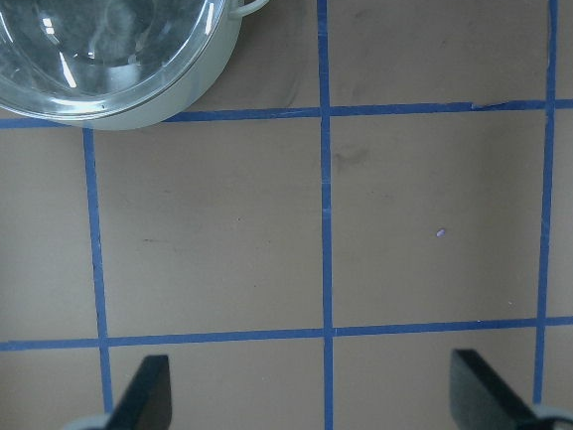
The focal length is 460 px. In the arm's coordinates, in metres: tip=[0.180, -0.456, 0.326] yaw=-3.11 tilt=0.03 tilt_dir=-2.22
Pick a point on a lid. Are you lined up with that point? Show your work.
Lid: at (85, 48)
Where the gripper would land: (279, 225)
Gap right in the image ≈ -0.175 m
Gap up in the image ≈ 0.174 m
Image right, in the arm's axes = (cos(yaw), sin(yaw)) = (cos(-3.11), sin(-3.11)) = (-1.000, -0.032)
Image up, in the arm's axes = (-sin(yaw), cos(yaw)) = (0.032, -1.000)
Move = gap right * image right + gap up * image up = -0.175 * (-1.000, -0.032) + 0.174 * (0.032, -1.000) = (0.181, -0.168) m
Goal = tip + move = (0.180, -0.456) + (0.181, -0.168) = (0.361, -0.624) m
Distance to move = sqrt(0.181^2 + (-0.168)^2) = 0.247 m
Lined up (within 0.02 m)? 0.247 >= 0.02, so no
